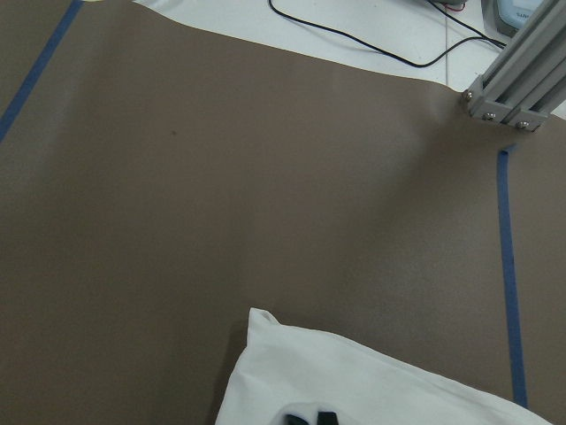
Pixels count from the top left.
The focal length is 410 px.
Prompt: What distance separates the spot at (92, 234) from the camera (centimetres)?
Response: Approx. 28.0 cm.

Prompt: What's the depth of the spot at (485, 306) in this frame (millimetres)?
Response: Approx. 301 mm.

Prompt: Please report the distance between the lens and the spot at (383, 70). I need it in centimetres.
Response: Approx. 54.0 cm.

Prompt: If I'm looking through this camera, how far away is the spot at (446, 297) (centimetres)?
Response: Approx. 30.0 cm.

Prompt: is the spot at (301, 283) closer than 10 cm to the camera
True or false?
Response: False.

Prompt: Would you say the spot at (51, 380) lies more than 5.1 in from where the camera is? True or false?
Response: True.

